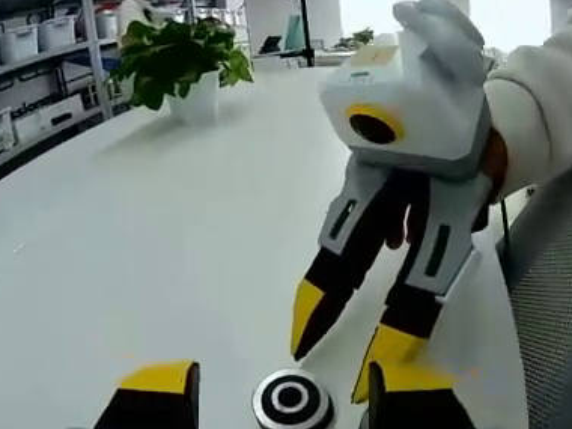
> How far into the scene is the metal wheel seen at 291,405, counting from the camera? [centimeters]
14.4 centimeters
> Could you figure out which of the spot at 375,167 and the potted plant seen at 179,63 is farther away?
The potted plant seen at 179,63
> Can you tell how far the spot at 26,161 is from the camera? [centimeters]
184.2 centimeters
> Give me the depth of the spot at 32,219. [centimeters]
43.5 centimeters
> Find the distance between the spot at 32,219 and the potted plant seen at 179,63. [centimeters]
48.1 centimeters
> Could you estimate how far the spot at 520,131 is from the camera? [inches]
6.7 inches
